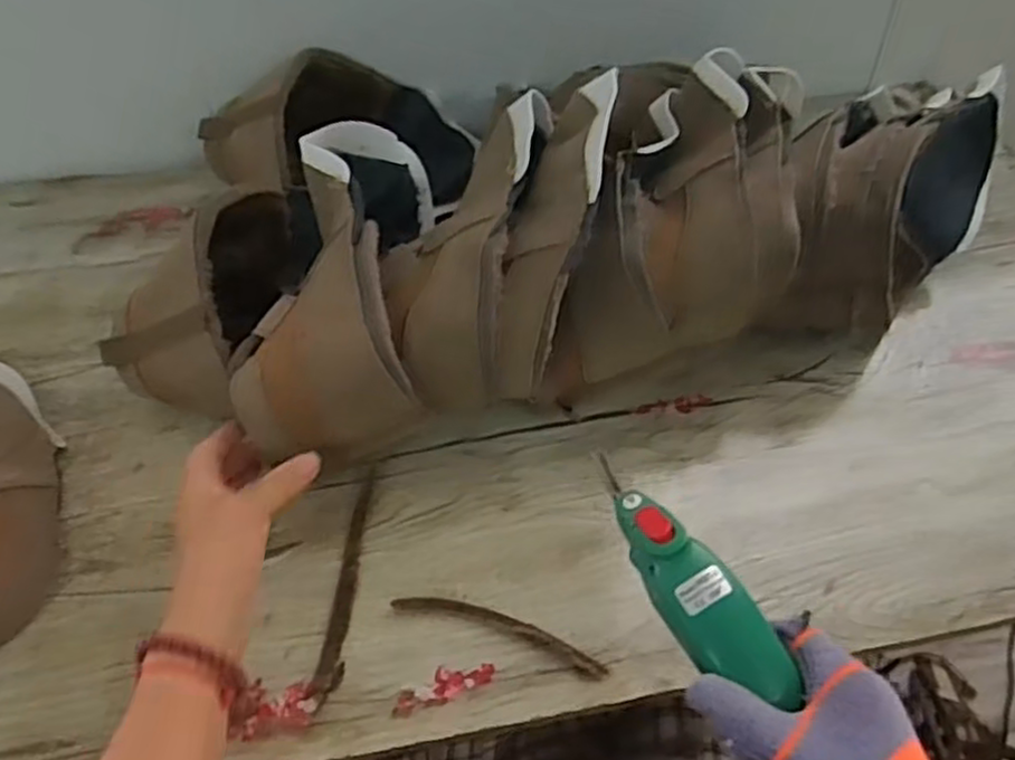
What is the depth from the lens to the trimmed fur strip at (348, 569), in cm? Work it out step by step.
Opposite edges: (376, 463), (318, 708)
Physical size across the line of sight: about 17.1 cm
Size in pixels = sqrt((376 - 318)^2 + (708 - 463)^2) = 252 px
Focal length: about 790 px
Depth = focal length * physical size / size in pixels = 790 * 17.1 / 252 = 53.6 cm
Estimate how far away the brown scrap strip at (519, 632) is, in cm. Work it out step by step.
Opposite edges: (397, 598), (608, 672)
Physical size across the line of sight: about 14.6 cm
Size in pixels = sqrt((608 - 397)^2 + (672 - 598)^2) = 224 px
Depth = focal length * physical size / size in pixels = 790 * 14.6 / 224 = 51.5 cm
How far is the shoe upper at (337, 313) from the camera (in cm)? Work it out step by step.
Opposite edges: (353, 121), (331, 456)
Physical size across the line of sight: about 24.4 cm
Size in pixels = sqrt((353 - 331)^2 + (456 - 121)^2) = 336 px
Depth = focal length * physical size / size in pixels = 790 * 24.4 / 336 = 57.4 cm
